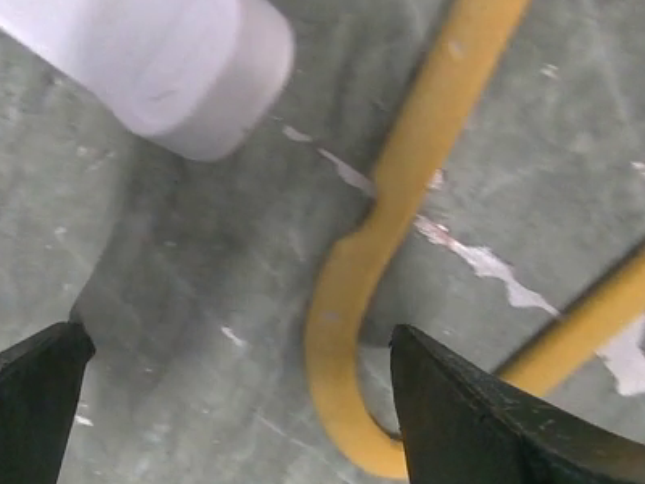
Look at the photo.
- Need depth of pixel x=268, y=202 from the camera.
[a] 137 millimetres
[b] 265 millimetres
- [a] 137 millimetres
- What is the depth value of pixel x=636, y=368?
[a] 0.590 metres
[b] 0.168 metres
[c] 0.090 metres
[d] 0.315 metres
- [b] 0.168 metres
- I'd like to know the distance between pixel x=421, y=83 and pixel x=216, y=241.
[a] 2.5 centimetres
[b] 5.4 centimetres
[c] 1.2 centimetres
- [b] 5.4 centimetres
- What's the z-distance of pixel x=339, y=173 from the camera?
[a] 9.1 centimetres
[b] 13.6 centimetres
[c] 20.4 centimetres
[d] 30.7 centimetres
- [b] 13.6 centimetres
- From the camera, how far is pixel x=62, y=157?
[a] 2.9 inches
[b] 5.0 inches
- [b] 5.0 inches
